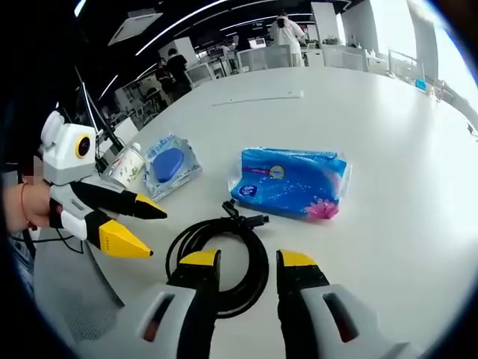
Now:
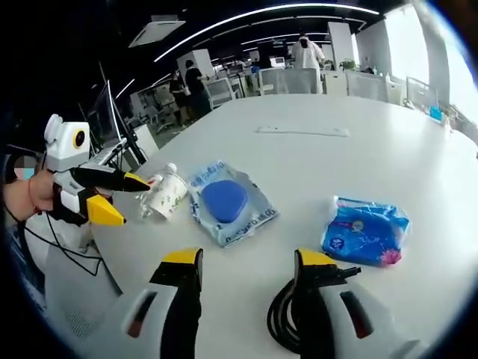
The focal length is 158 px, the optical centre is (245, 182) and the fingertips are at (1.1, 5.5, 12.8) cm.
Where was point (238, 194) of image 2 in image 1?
[176, 157]
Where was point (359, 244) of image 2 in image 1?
[277, 193]
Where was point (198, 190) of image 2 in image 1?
[151, 160]
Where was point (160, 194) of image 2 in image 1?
[120, 166]
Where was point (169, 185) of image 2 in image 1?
[126, 158]
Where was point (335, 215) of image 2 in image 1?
[241, 158]
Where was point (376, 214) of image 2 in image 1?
[300, 157]
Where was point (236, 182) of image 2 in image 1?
[179, 149]
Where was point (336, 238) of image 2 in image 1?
[248, 185]
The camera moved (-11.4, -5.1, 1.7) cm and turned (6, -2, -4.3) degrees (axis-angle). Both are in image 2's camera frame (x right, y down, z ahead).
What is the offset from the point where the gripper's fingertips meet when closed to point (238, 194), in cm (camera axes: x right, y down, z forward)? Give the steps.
Same point in image 1: (176, 157)
Lens distortion: too large to triangulate
Depth ≈ 29.0 cm
Right of the camera = (x − centre x) × depth ÷ focal length = (238 − 245) × 29.0 ÷ 158 = -1.3 cm
Down from the camera = (y − centre y) × depth ÷ focal length = (194 − 182) × 29.0 ÷ 158 = 2.2 cm
Offset = (right, down, depth) − fingertips = (-1.3, 2.2, 29.0) − (1.1, 5.5, 12.8) = (-2.4, -3.3, 16.2) cm
Would closing now pinch that exact spot? no
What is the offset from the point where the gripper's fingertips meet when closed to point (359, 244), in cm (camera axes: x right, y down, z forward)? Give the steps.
Same point in image 1: (277, 193)
Lens distortion: too large to triangulate
Depth ≈ 16.3 cm
Right of the camera ≈ 15.7 cm
Down from the camera ≈ 8.6 cm
Offset = (right, down, depth) − fingertips = (15.7, 8.6, 16.3) − (1.1, 5.5, 12.8) = (14.6, 3.1, 3.5) cm
Would closing now pinch that exact spot? no
